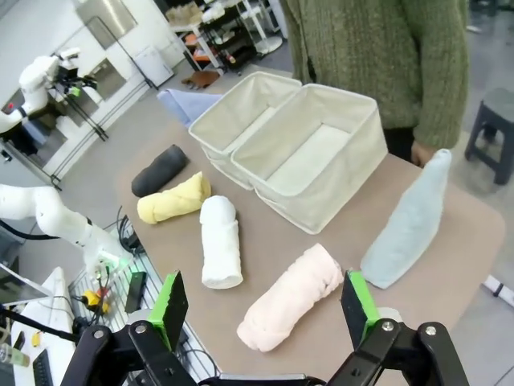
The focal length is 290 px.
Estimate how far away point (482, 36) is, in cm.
190.2
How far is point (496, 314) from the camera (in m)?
0.951
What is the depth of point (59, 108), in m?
3.461
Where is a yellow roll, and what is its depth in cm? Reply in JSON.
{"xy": [185, 199], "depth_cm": 74.6}
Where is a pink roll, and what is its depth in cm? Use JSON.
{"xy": [315, 275], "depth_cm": 47.9}
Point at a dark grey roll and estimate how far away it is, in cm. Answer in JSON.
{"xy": [170, 162], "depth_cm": 89.0}
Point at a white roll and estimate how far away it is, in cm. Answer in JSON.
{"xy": [220, 228], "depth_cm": 62.9}
